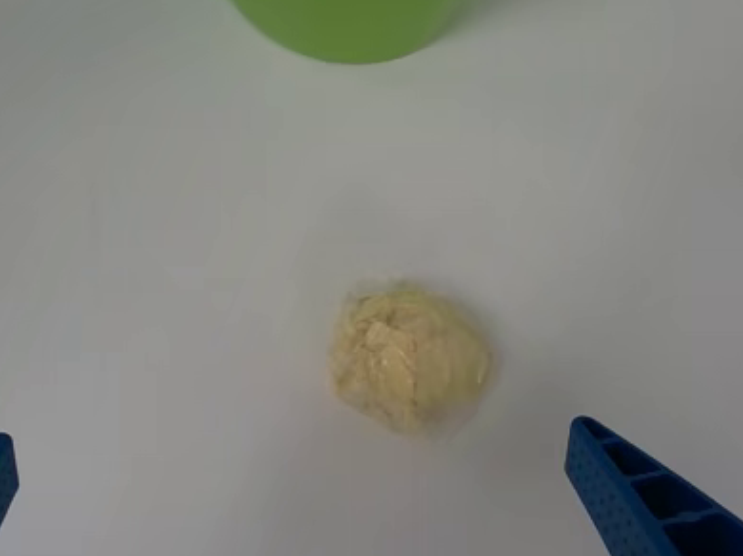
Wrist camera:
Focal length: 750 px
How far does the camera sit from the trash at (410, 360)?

297mm

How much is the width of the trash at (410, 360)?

67mm

